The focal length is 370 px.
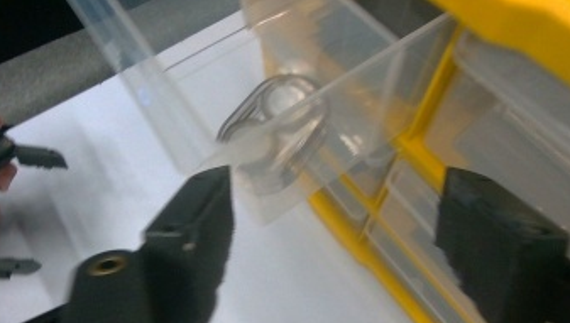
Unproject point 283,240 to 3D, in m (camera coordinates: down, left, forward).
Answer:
(0.084, 0.002, 0.384)

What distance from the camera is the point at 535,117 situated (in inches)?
4.50

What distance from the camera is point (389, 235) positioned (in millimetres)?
265

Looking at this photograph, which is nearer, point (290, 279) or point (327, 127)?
point (327, 127)

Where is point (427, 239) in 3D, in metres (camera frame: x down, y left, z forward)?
(0.049, -0.090, 0.226)

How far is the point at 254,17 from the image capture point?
0.762 ft

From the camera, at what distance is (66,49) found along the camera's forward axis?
141.5 centimetres

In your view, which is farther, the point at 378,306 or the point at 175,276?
the point at 378,306

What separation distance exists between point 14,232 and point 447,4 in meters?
0.469

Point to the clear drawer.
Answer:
(195, 90)

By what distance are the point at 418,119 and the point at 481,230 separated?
10.3cm

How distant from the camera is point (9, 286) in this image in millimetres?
378

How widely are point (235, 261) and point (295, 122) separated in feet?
0.961

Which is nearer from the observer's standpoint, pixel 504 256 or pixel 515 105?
pixel 504 256

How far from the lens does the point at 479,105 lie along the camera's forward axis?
0.144 metres

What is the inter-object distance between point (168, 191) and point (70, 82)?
1189 mm

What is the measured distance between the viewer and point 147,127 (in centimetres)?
46.1

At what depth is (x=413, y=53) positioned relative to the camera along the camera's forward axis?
4.87 inches
